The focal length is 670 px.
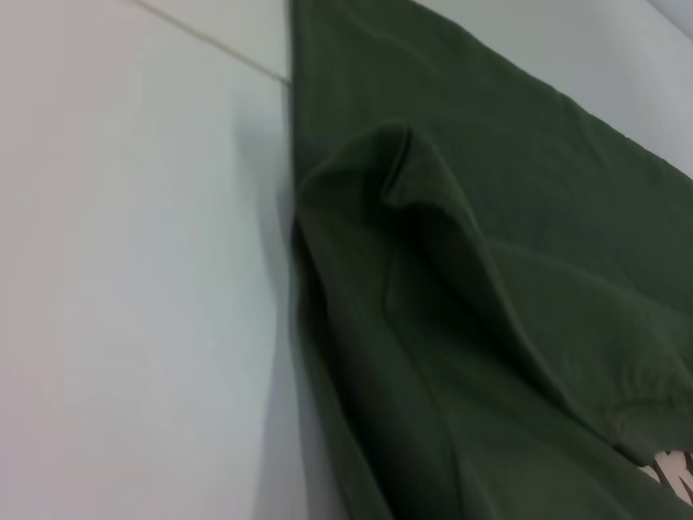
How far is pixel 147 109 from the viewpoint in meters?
0.255

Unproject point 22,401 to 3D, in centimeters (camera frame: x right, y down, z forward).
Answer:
(-8.3, 3.6, 17.2)

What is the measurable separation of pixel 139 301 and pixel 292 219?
0.082m

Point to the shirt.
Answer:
(488, 272)

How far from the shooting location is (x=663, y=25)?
0.912m

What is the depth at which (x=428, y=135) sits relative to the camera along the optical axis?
36.5cm

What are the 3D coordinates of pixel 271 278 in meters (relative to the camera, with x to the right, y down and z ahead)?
(-0.028, 0.007, 0.247)

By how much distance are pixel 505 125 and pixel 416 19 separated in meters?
0.088

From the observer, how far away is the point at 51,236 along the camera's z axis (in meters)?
0.202

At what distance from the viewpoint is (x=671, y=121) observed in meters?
0.680

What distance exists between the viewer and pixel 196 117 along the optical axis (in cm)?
26.9

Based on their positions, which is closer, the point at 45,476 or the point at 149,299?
the point at 45,476

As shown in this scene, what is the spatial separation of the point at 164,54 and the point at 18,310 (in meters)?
0.136

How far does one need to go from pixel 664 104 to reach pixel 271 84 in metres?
0.535

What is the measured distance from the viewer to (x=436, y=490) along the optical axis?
0.210 metres

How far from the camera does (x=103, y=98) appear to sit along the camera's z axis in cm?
24.4

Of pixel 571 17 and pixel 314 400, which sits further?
pixel 571 17

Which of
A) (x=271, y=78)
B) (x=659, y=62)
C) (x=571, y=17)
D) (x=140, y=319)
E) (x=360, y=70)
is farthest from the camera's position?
(x=659, y=62)
